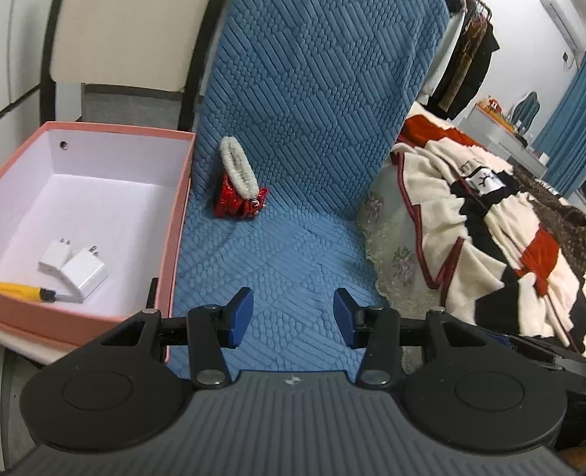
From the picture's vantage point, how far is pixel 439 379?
0.06 meters

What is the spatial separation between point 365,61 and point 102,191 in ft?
1.68

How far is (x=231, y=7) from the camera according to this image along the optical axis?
0.30 m

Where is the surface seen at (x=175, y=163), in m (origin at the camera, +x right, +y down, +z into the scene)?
(-0.207, -0.130, 0.451)

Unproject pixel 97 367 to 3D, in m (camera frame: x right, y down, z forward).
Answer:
(-0.051, 0.035, 0.055)

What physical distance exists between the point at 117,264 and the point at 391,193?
496 mm

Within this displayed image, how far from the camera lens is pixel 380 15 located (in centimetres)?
33.4

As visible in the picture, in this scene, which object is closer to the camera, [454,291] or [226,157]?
[454,291]

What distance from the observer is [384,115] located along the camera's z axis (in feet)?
1.50

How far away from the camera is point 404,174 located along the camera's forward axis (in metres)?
0.50

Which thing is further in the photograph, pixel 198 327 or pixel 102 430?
pixel 198 327

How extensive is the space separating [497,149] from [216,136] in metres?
2.42

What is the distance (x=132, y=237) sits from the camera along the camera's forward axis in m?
0.38

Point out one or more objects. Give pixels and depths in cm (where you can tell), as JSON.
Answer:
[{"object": "open pink box", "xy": [176, 227]}, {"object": "upright blue backrest", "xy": [314, 89], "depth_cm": 41.4}, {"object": "blue quilted seat", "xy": [295, 256], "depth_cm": 47.3}]

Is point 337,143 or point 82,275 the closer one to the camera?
point 82,275

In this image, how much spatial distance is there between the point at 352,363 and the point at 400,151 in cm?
41.8

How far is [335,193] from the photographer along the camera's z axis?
55.7cm

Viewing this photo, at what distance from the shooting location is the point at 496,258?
0.35m
